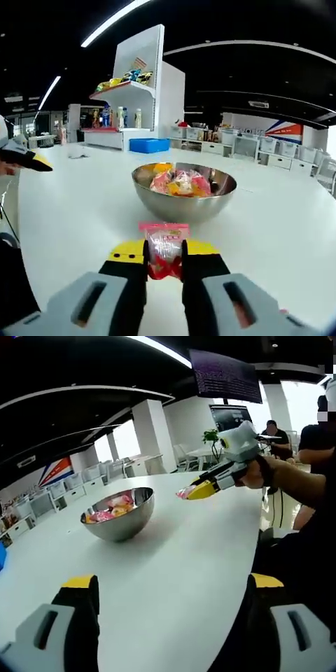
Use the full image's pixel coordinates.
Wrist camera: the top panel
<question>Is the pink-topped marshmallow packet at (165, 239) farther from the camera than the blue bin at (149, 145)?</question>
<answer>nope</answer>
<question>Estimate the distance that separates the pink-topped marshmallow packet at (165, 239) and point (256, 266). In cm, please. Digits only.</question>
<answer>17.6</answer>
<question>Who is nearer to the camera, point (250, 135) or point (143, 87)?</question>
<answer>point (143, 87)</answer>
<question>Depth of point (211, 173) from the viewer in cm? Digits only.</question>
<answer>33.8</answer>
